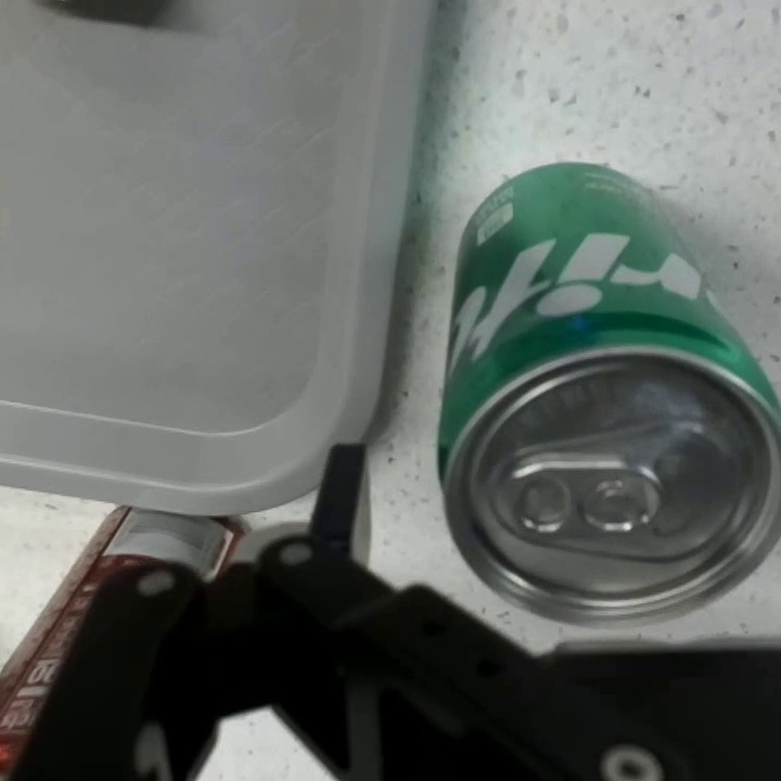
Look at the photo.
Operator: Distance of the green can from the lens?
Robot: Along the camera's viewing axis, the green can is 0.122 m out.
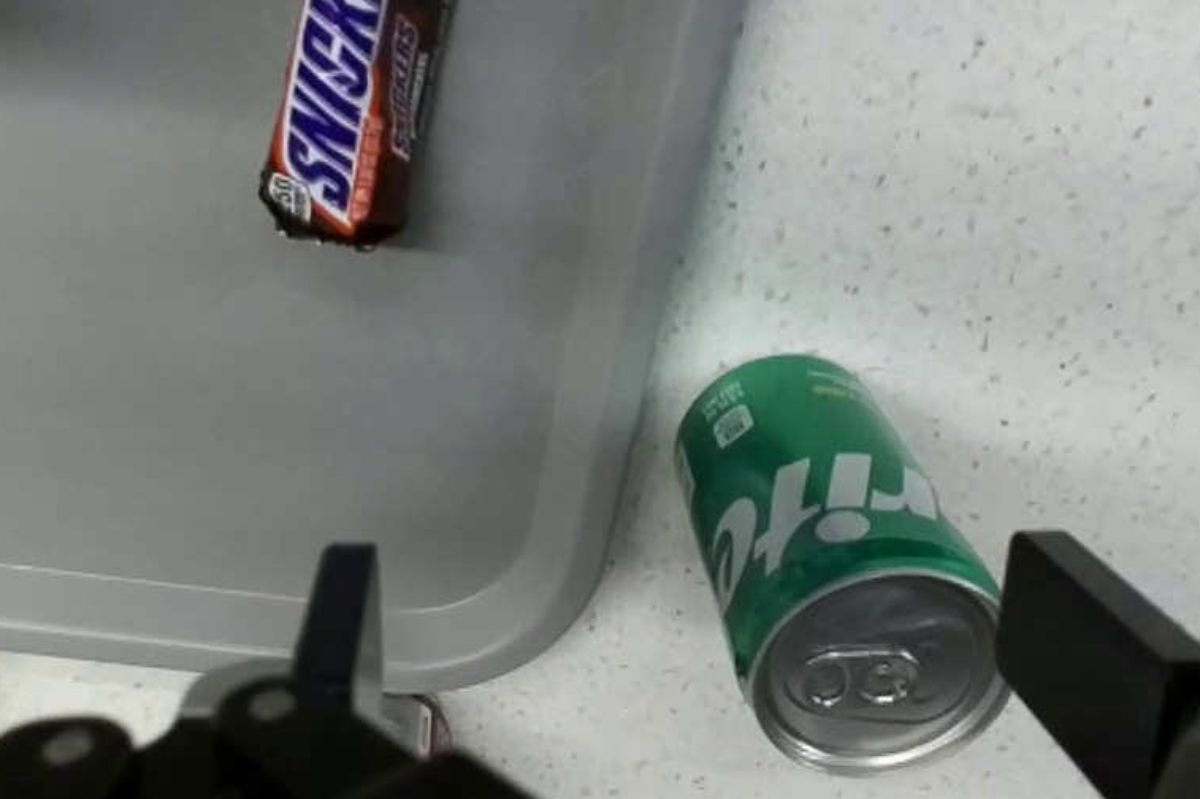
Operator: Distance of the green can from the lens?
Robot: Along the camera's viewing axis, the green can is 0.228 m out.
